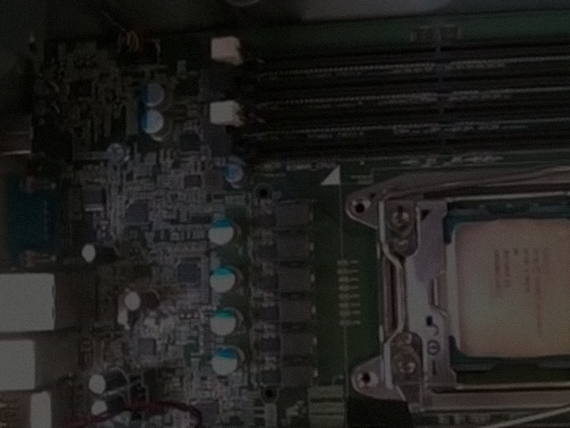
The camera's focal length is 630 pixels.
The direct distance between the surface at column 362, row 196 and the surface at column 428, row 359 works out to 5.6 centimetres.
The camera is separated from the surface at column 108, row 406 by 19.8 centimetres.
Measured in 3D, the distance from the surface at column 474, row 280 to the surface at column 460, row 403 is 4.0 centimetres.
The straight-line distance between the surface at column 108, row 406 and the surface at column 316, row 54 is 13.1 centimetres.
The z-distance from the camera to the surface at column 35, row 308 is 18.6 centimetres.
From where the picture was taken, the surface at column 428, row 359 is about 19.1 centimetres away.
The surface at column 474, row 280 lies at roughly 18.9 centimetres from the camera.
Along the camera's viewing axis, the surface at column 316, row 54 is 20.7 centimetres out.
